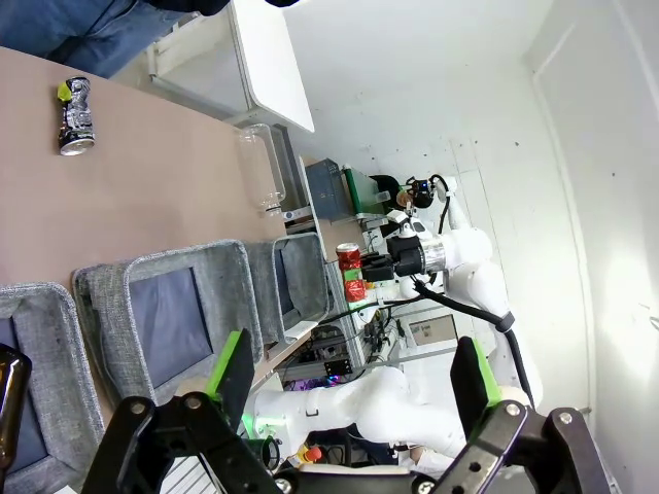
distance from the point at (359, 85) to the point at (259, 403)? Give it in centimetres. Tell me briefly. Roughly 303 centimetres in a straight line.
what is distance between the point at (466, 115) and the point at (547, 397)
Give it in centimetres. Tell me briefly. Close to 284 centimetres.
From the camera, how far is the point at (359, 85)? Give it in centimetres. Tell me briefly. Close to 321 centimetres.
